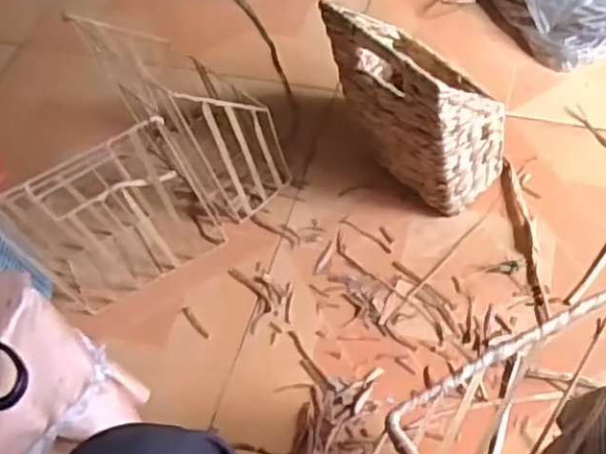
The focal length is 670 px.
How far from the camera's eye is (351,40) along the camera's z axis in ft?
2.708

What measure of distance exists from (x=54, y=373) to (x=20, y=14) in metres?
1.032

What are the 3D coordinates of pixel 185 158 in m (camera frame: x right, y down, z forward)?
(-0.146, -0.090, 0.933)

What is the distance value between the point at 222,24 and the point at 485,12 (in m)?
0.478

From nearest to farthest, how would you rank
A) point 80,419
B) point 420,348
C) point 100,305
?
point 80,419 → point 420,348 → point 100,305

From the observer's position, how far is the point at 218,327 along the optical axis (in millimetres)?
963

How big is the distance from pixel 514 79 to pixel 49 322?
0.815 m

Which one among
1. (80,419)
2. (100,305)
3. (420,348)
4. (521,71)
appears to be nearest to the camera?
(80,419)

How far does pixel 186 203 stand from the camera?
108.1 cm

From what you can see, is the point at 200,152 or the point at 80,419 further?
the point at 200,152

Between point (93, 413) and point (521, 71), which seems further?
point (521, 71)

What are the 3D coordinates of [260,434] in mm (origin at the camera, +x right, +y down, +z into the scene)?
(-47, 263, 874)

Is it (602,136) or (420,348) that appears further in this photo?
(602,136)

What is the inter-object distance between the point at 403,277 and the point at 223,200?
28.9 centimetres

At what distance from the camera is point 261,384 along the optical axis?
2.973 ft

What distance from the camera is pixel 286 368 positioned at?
0.911 m

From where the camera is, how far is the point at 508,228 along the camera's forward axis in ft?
3.104

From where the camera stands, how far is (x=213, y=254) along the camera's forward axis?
1.024 metres

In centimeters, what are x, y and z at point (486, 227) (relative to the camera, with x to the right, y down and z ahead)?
(27.3, 0.1, 95.5)

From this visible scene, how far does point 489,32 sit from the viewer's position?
1.140 metres

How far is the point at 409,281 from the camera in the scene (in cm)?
93.8

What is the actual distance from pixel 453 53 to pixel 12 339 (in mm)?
860

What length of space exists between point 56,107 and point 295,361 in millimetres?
629
